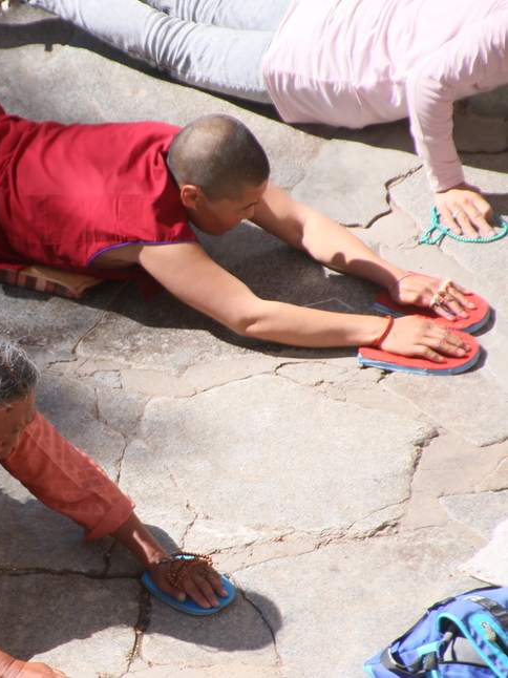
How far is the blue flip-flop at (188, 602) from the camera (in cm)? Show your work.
Edges: (143, 584), (236, 588)
Physical span ≈ 18.9 cm
Span in the image = √((236 - 143)² + (588 - 584)²) = 93 px
Focal length ≈ 7110 px
Depth = focal length · physical span / span in the image = 7110 · 18.9 / 93 = 1444.9 cm
